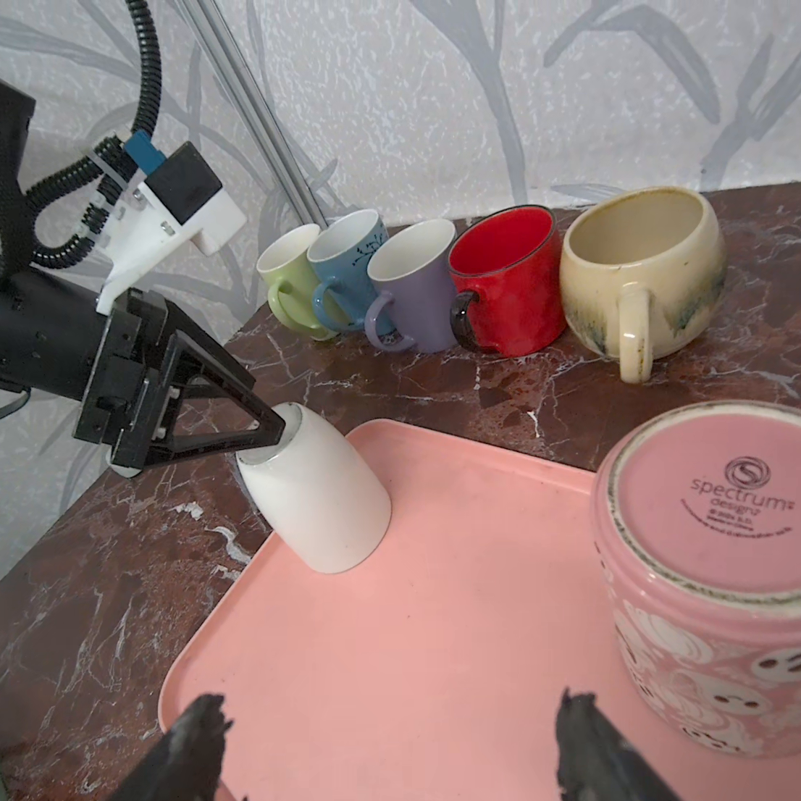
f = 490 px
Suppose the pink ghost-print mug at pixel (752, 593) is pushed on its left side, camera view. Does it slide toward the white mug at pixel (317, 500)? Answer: no
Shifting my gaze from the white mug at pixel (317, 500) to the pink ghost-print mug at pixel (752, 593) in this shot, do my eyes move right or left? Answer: right
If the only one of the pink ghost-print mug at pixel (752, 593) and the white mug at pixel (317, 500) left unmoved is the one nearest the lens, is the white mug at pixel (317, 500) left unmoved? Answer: no
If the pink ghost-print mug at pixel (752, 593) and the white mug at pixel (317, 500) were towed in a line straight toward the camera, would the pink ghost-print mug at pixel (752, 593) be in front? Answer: yes
